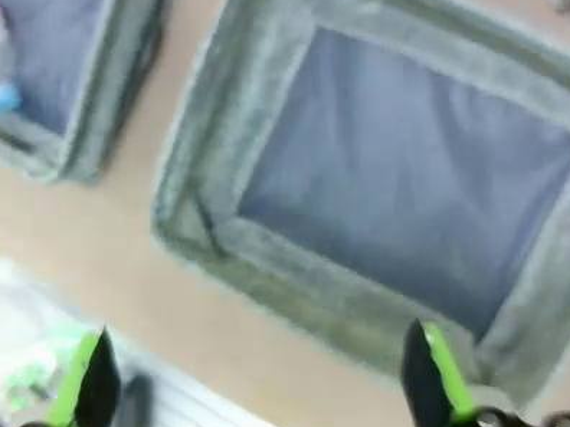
For this image, determine the depth of pixel [141, 42]. In centimetres, please. The camera is 39.7 cm from pixel [141, 42].
Depth of pixel [410, 240] from the viewer? In centimetres, please. I'd say 36.9 cm.
Less than 50 cm between the lens and pixel [403, 186]? yep
Say the depth of pixel [494, 229]. In centimetres, please. About 35.0 cm.
Would you say pixel [520, 342] is behind pixel [182, 39], depth-wise, from the camera's view? nope
